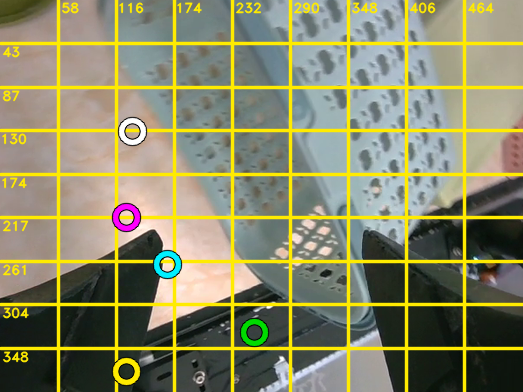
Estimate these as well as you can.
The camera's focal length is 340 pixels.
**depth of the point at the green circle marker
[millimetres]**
420 millimetres

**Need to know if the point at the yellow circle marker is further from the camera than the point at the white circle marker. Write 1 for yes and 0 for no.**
0

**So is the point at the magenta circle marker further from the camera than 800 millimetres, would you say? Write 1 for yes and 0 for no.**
0

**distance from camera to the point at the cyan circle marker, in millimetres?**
361 millimetres

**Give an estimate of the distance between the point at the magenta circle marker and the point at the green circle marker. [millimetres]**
212 millimetres

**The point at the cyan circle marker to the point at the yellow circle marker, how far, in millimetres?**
258 millimetres

